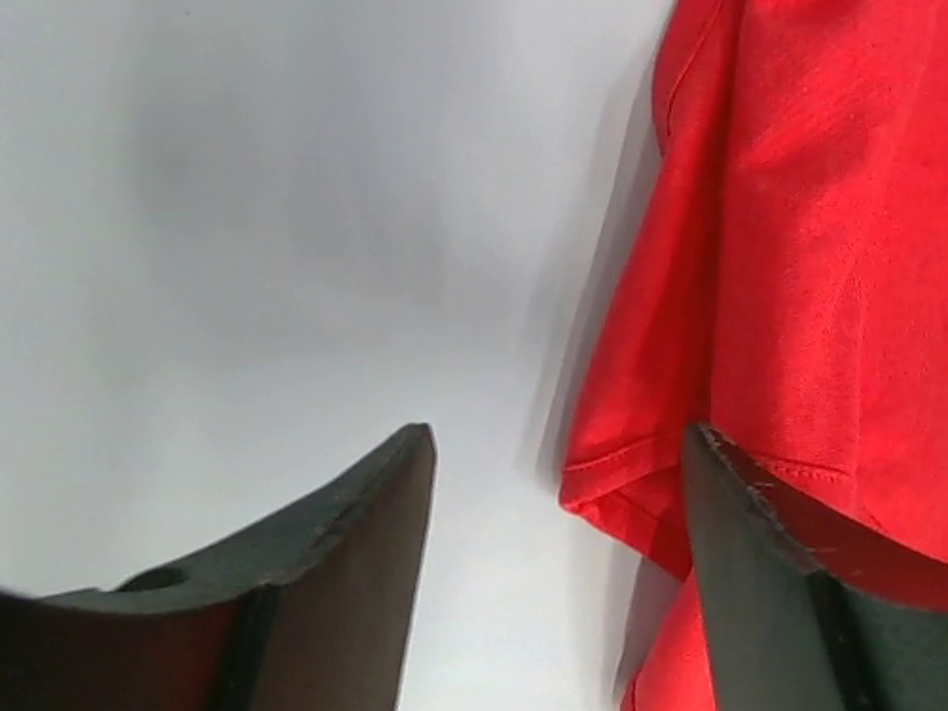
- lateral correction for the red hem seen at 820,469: right
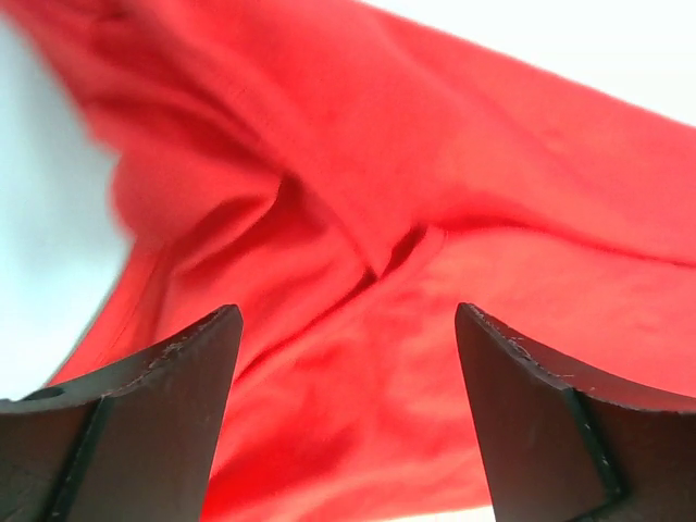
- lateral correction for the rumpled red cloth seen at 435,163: right
